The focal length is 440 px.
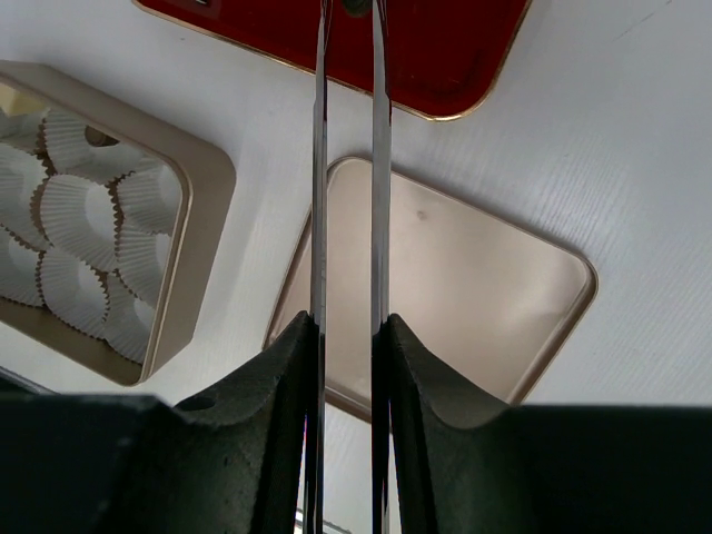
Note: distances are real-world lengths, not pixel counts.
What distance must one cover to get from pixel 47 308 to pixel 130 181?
5.88 inches

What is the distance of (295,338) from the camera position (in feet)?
0.381

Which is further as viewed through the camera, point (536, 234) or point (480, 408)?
point (536, 234)

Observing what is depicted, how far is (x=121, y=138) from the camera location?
0.252 metres

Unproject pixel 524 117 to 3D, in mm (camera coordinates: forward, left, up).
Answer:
(249, -96, 86)

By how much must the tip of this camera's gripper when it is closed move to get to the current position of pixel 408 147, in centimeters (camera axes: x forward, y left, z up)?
(12.1, -3.4, 9.2)

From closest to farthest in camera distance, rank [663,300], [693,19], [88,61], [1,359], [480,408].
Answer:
1. [480,408]
2. [693,19]
3. [663,300]
4. [88,61]
5. [1,359]

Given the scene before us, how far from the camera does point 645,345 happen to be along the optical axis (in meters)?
0.276

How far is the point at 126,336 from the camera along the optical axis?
342 mm

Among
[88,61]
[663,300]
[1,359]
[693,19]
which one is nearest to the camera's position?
[693,19]

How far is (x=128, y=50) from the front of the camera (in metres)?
0.292

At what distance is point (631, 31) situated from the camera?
22.4 centimetres

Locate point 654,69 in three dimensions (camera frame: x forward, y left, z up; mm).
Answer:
(227, -156, 104)

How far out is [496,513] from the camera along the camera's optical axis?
0.039 metres

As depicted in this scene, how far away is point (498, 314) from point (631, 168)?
11.7cm

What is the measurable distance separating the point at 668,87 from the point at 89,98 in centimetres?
34.5

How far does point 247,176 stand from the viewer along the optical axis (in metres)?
0.302

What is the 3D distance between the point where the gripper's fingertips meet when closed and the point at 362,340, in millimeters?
179

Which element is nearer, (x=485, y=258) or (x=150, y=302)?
(x=485, y=258)

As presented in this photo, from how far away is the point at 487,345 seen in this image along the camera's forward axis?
0.302 meters

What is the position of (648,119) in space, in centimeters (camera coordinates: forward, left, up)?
(23.5, -15.8, 8.0)

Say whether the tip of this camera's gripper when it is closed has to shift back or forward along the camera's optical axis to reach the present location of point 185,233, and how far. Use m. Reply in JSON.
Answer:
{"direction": "forward", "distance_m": 0.118}

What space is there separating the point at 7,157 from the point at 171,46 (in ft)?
0.517

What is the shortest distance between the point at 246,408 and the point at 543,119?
24.1 centimetres

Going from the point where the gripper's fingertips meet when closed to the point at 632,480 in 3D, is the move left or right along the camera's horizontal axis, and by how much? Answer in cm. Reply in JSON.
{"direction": "right", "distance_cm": 2.2}

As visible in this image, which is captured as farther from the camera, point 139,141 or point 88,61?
point 88,61

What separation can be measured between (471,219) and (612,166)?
0.275 ft
